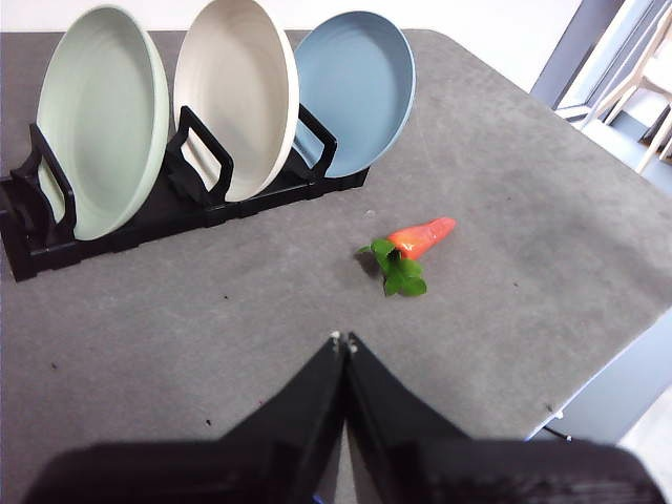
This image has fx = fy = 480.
Getting the TCP in line with the white plate at pixel (236, 78) takes 113 mm to the left and 68 mm up.
The approach-axis offset between the TCP and the orange carrot at pixel (414, 240) is 397 mm.
Along where the gripper points, the separation between its tips and the white plate at pixel (236, 78) is 425 mm.
The remaining forward travel before the fingers are even with the black plate rack at pixel (40, 244) is 277 mm.
The left-right offset of the black plate rack at pixel (40, 244) with respect to the end effector is 263 mm to the left.
